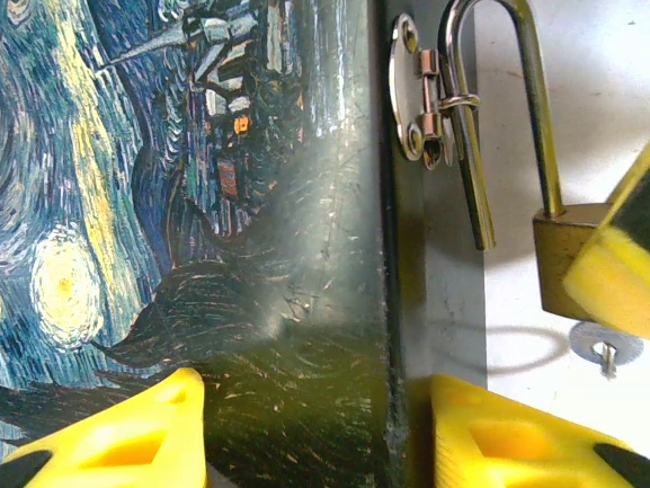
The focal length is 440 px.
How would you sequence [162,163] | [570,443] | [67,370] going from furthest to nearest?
[67,370], [162,163], [570,443]

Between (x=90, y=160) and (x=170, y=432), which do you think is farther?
(x=90, y=160)

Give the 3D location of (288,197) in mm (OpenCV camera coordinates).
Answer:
(-6, -8, 74)

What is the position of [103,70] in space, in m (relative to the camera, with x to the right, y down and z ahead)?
(-0.048, -0.038, 0.094)

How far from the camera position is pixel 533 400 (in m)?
0.14

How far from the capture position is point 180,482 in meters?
0.06

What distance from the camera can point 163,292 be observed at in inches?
3.50

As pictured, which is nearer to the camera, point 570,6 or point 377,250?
point 377,250

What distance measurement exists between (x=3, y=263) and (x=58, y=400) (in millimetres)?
40

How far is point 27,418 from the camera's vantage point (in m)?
0.12

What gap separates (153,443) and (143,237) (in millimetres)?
40

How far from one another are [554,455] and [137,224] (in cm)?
8.4

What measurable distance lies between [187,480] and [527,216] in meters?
0.12

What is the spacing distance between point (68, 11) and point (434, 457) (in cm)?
11.9

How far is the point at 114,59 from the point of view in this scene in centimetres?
9.1

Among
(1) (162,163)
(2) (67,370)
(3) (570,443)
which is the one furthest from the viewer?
(2) (67,370)

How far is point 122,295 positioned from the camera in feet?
0.31

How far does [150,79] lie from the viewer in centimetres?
8.7

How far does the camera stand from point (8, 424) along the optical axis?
123 mm

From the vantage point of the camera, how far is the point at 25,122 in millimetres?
108

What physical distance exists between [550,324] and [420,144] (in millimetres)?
88

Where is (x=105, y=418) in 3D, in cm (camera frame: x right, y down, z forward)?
(-3.6, 2.9, 7.2)
